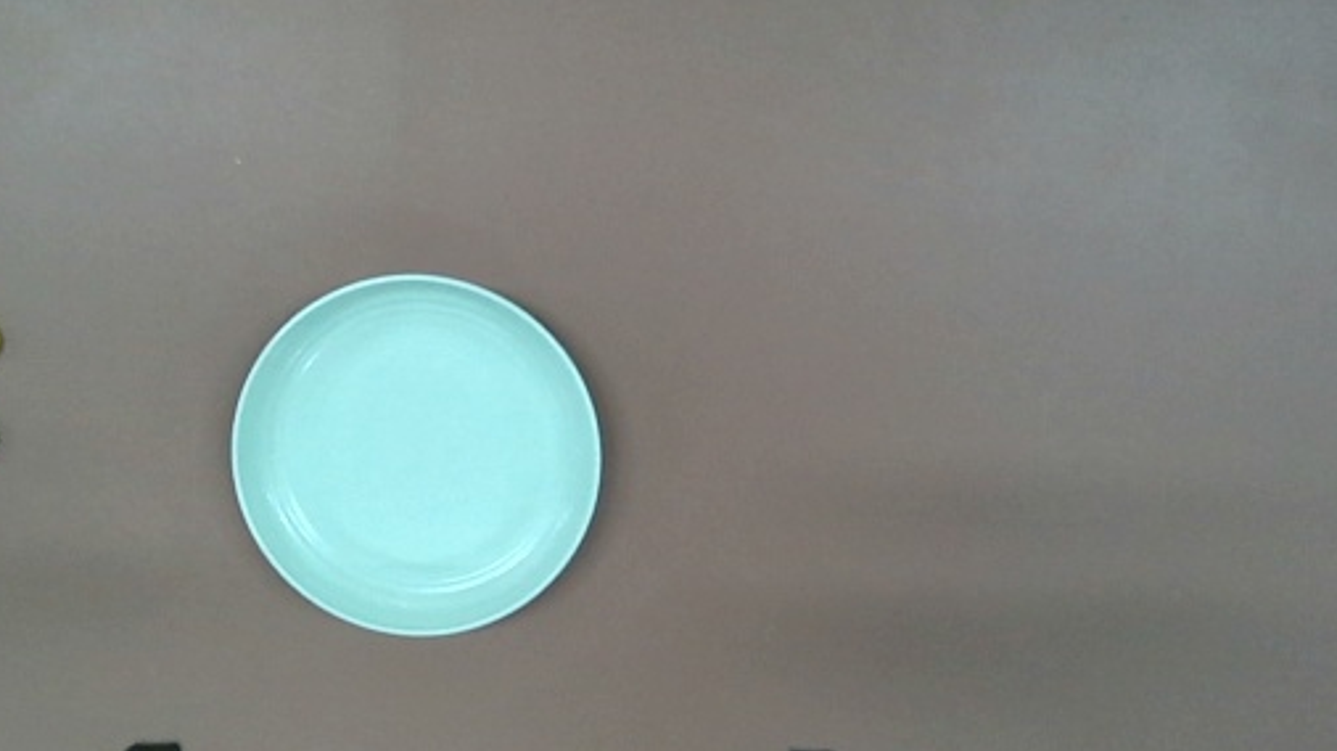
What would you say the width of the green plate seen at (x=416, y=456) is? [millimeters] I'd say 201 millimeters.
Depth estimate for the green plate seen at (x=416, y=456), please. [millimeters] 569 millimeters or so.
